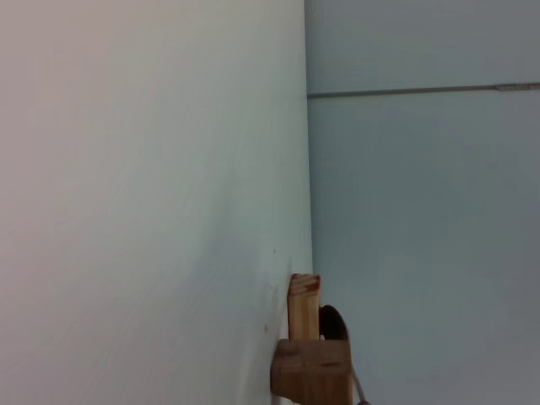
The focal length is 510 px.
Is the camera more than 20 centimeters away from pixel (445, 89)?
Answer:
Yes
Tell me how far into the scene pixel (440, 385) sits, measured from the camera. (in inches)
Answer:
Pixel (440, 385) sits about 21.0 inches away.
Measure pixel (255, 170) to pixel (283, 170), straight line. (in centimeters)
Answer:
I'd say 8.9 centimeters.
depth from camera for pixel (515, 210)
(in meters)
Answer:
Looks like 0.459 meters.
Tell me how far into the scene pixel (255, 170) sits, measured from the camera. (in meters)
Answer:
It's 0.183 meters away.
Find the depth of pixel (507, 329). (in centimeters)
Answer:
Approximately 49.9 centimeters.
